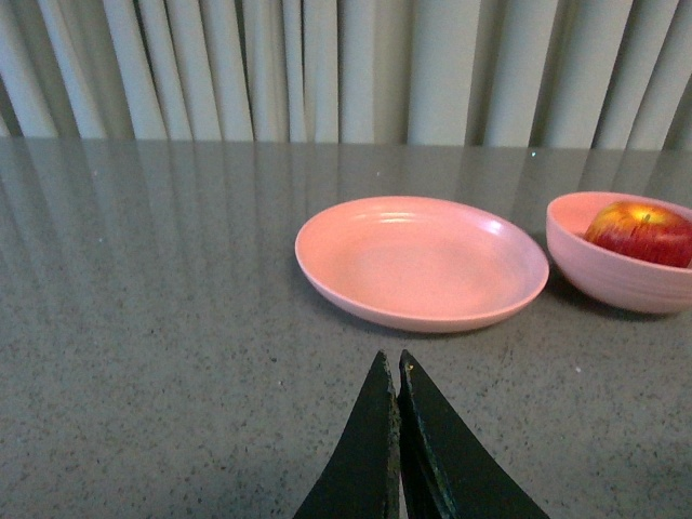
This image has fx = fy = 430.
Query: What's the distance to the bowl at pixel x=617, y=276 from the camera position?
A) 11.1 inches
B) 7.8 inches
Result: A
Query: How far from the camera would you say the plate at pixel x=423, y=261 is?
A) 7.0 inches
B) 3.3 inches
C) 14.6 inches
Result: C
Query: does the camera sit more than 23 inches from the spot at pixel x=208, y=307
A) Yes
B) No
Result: B
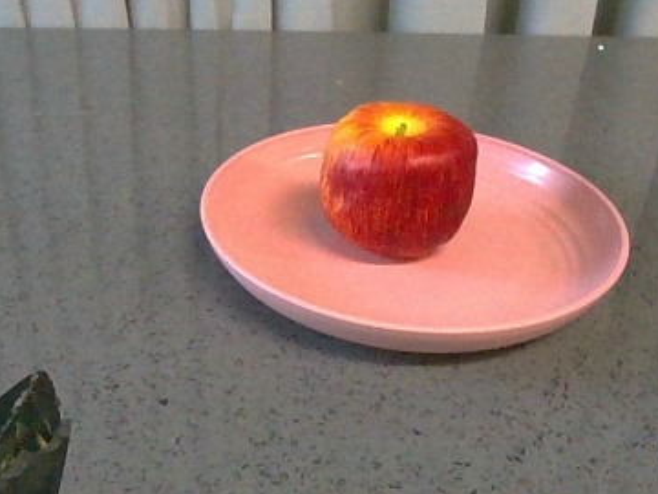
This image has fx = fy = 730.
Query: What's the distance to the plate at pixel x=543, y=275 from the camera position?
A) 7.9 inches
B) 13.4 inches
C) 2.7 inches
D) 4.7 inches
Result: B
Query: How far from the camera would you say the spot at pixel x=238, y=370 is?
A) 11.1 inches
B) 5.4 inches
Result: A
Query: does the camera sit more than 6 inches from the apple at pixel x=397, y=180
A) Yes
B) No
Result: A
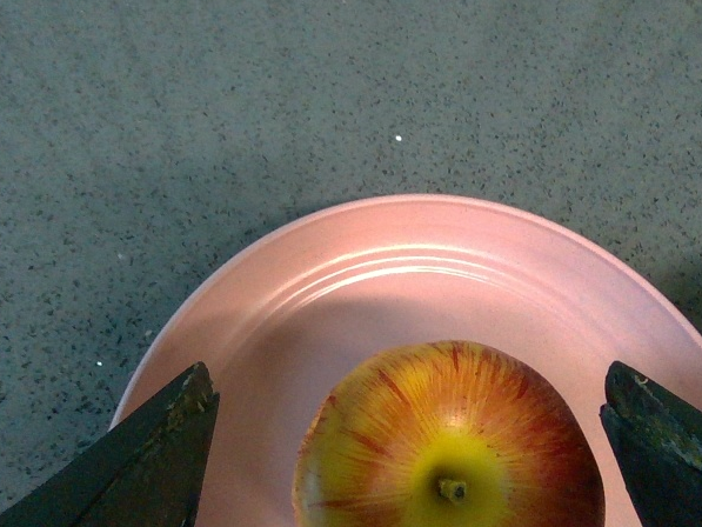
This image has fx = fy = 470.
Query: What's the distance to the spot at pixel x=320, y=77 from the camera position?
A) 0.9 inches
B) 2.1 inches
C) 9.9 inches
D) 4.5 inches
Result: C
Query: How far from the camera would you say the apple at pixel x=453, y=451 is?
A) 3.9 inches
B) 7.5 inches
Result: A
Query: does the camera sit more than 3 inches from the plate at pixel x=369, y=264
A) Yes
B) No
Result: A
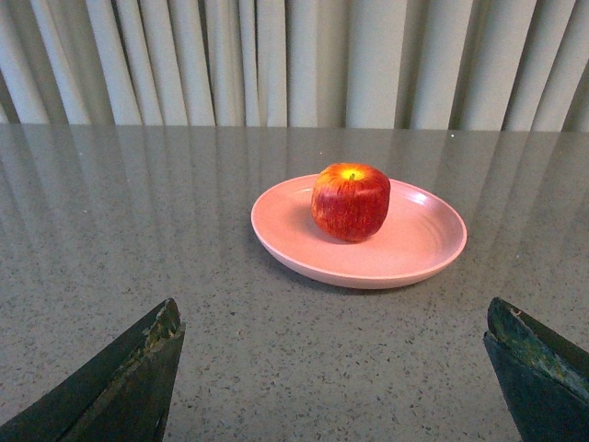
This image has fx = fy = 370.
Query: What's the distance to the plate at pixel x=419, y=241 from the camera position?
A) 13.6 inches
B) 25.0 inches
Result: A
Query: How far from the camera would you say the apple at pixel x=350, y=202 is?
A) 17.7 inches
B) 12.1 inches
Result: B
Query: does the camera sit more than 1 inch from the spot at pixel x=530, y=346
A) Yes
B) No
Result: A
